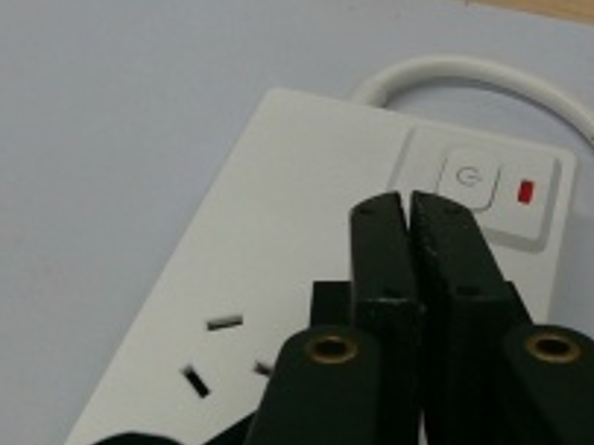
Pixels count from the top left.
- Can you see the power button? Write 1 for yes and 0 for no.
- 1
- Is the point at <589, 253> out past 7.8 centimetres from the camera? Write 1 for yes and 0 for no.
- 1
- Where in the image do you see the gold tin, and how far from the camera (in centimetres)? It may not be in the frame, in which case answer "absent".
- absent
- depth of the red indicator light
Tell me briefly. It may not be in the frame, in which case answer "absent".
- That's 14.7 centimetres.
- When you look at this picture and think about how far things are from the camera, which would you say is nearer, the point at <209, 103> or the point at <378, 115>? Tell me briefly.
- The point at <378, 115>, by the look of it.
